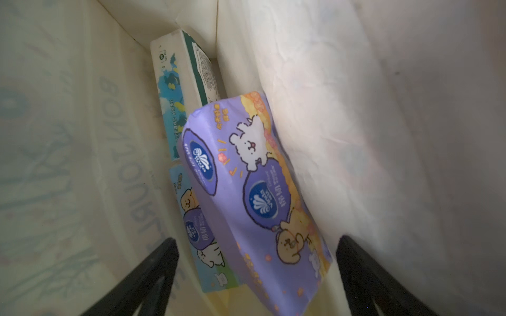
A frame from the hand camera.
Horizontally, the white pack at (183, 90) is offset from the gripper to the left.
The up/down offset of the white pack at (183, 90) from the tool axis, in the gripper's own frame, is 0.06 m up.
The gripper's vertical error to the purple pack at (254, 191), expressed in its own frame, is 0.02 m up.
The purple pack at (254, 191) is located 0.03 m from the end effector's fingertips.
